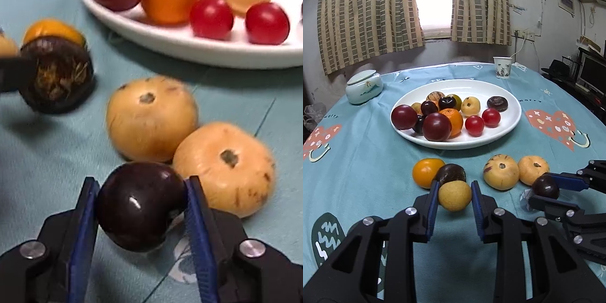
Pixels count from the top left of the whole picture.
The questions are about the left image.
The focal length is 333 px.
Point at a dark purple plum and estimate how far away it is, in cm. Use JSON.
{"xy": [140, 212], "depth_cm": 10.1}
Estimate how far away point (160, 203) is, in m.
0.103
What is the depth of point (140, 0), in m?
0.216
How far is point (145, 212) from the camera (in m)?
0.101
